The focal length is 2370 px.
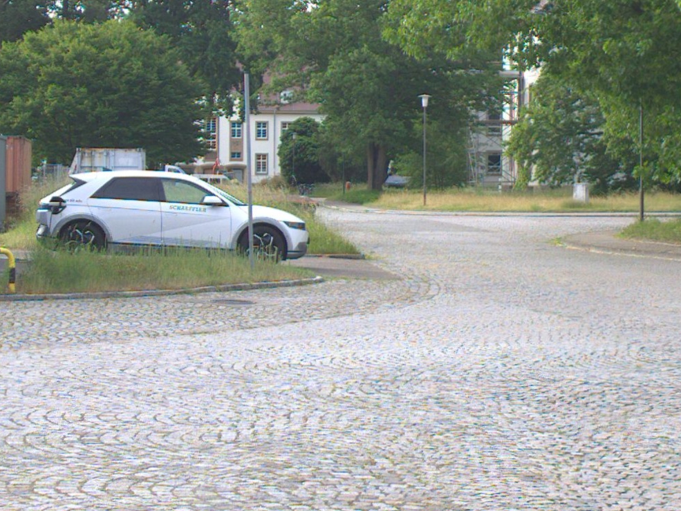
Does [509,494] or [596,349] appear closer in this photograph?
[509,494]

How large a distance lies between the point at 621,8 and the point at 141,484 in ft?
128

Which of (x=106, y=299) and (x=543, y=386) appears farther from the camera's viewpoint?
(x=106, y=299)

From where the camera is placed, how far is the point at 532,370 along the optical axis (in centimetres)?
1948

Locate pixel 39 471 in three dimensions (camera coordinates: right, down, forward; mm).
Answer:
(-1608, 1145, 12665)

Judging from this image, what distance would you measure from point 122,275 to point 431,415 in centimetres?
1635

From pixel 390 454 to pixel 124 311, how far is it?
50.0 ft

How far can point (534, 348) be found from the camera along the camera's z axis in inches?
859

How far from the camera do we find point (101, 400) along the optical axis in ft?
54.5

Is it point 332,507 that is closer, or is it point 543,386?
point 332,507

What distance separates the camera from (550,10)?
55.1 m

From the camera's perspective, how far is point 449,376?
18888mm

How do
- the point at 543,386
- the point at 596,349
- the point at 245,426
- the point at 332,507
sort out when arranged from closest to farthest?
the point at 332,507, the point at 245,426, the point at 543,386, the point at 596,349

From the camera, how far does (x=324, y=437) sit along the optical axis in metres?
14.6

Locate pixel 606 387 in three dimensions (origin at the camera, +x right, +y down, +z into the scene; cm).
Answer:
(207, 102, 1854)

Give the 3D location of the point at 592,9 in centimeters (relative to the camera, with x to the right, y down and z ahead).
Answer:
(582, -565, 5480)

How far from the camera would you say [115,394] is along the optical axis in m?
17.1

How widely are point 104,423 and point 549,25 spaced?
42.7 metres

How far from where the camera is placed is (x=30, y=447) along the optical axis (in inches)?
545

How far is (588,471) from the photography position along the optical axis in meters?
13.5

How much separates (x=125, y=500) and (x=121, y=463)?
146cm

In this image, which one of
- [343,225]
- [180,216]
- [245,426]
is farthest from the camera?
[343,225]

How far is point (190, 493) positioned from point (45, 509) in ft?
3.21
